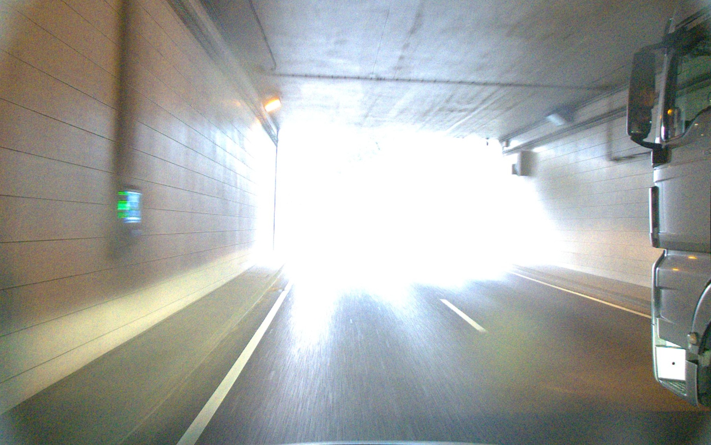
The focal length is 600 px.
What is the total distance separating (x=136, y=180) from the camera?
6435 mm

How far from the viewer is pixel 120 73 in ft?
19.5

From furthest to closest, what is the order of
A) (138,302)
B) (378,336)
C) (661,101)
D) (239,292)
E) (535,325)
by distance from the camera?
(239,292) > (535,325) > (378,336) > (138,302) > (661,101)

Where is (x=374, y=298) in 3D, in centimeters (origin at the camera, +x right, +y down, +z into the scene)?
(25, 146, 1155)

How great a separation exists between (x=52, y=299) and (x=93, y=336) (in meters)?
0.92

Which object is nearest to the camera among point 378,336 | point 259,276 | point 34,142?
point 34,142

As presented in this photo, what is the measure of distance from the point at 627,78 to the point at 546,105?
12.8 metres

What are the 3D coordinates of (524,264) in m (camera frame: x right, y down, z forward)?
(4.93, 1.33, 18.06)

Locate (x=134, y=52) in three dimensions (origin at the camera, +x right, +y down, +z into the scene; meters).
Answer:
(-2.39, -1.67, 6.28)

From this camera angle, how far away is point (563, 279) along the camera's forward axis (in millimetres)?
14792

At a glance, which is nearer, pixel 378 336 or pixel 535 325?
pixel 378 336

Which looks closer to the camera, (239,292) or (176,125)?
(176,125)

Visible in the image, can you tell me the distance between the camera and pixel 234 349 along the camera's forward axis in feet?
23.2

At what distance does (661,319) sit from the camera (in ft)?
15.4

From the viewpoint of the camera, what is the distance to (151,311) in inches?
279

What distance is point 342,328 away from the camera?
8541 millimetres

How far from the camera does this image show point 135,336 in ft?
21.5

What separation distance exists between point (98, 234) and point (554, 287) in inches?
416

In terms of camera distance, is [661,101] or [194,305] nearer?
[661,101]

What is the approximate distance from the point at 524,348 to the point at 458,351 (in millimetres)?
819

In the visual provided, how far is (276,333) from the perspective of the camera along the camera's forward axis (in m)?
7.98

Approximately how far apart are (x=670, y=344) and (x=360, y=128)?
60.0ft

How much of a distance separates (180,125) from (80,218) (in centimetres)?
332
